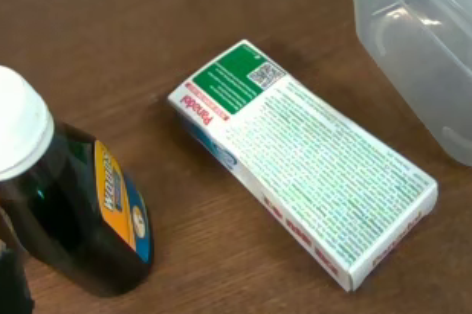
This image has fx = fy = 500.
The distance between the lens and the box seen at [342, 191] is 19.8 cm.
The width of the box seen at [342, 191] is 5.2 cm.
